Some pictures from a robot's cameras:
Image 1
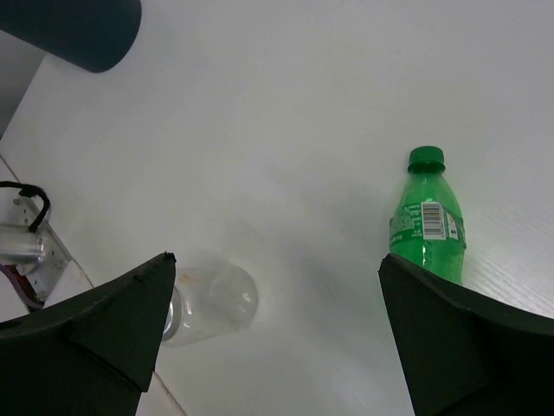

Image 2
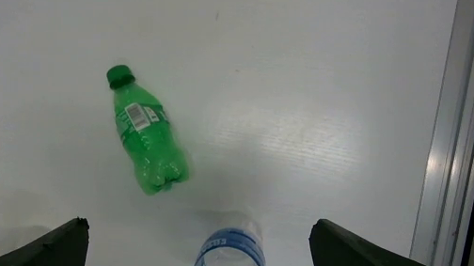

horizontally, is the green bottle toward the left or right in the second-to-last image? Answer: right
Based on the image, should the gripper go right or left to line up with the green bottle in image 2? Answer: left
